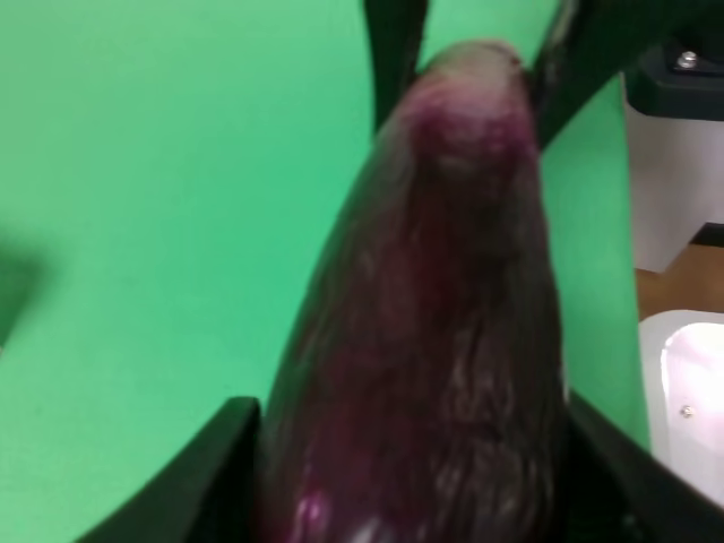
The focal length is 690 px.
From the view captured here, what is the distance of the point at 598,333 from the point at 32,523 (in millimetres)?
261

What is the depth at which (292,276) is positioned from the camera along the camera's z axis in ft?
1.084

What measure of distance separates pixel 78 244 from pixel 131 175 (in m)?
0.044

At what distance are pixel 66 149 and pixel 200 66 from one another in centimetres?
8.5

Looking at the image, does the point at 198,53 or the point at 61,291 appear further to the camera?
the point at 198,53

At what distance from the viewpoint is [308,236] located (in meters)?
0.339

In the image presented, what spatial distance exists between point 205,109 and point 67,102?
72mm

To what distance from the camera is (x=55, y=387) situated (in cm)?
30.7

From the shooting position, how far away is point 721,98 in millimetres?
325

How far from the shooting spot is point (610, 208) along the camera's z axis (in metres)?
0.357

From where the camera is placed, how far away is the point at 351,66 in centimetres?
38.8

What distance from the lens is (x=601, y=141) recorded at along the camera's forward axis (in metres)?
0.374

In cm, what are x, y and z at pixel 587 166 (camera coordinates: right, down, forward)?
(12.0, -5.3, 36.7)

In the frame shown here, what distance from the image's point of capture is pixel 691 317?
0.406 metres

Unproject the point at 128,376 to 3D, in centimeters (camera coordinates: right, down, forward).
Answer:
(-10.4, 4.9, 31.0)

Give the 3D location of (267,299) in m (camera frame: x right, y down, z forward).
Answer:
(-0.044, 0.015, 0.326)

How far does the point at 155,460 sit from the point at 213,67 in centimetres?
21.2

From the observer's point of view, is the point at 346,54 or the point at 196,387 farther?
the point at 346,54

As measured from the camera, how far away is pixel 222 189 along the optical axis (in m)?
0.349

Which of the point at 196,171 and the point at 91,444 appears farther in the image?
the point at 196,171

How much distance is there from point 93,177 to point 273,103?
100mm
